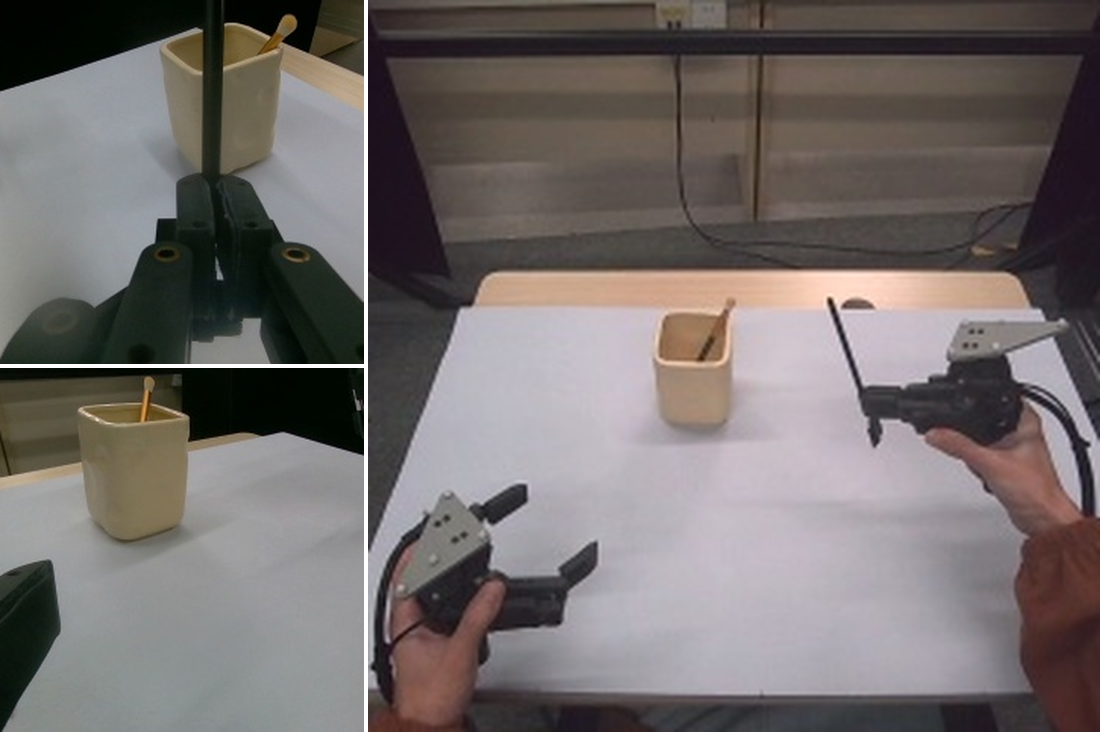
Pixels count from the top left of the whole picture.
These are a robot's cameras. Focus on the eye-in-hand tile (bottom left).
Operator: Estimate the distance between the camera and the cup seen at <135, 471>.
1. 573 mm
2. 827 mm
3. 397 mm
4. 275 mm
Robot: 4
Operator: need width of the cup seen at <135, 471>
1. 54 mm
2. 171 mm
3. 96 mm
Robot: 3
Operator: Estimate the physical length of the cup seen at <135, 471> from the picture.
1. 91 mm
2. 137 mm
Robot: 2
